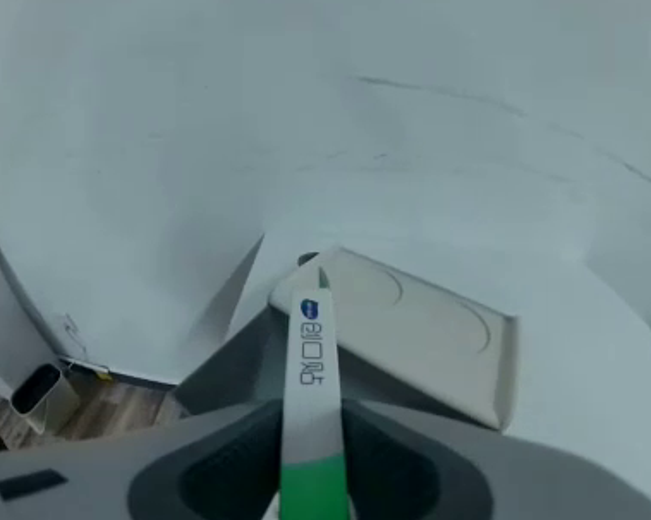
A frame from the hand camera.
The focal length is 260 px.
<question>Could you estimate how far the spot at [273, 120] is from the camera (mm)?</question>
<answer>423 mm</answer>
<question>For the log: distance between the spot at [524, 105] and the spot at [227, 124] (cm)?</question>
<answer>56.2 cm</answer>
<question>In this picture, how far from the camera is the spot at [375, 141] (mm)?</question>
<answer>445 mm</answer>
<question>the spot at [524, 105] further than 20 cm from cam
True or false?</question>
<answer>True</answer>
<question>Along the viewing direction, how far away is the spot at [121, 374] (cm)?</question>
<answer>86.3 cm</answer>
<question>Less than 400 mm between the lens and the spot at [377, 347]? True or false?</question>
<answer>True</answer>
